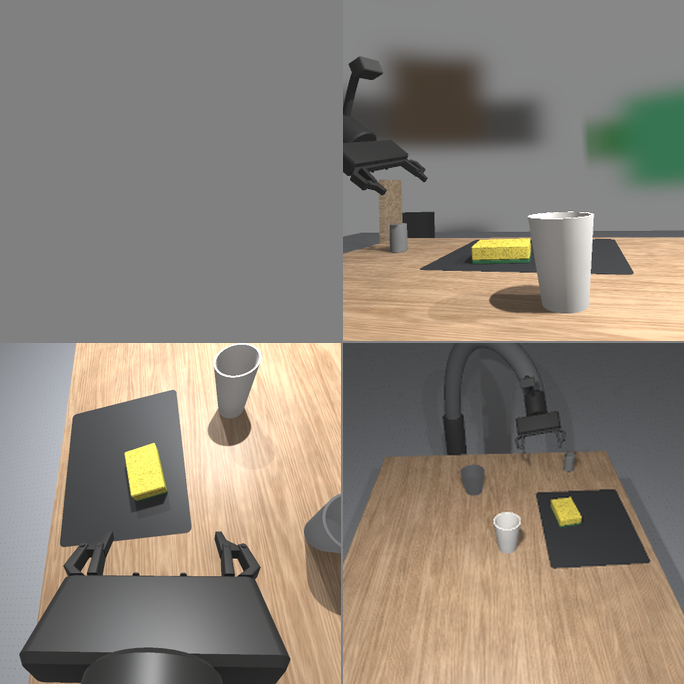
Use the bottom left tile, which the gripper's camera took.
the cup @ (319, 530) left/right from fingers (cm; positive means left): -19.3
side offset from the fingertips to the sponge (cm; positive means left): +4.3
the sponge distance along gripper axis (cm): 18.2
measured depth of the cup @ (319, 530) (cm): 23.4
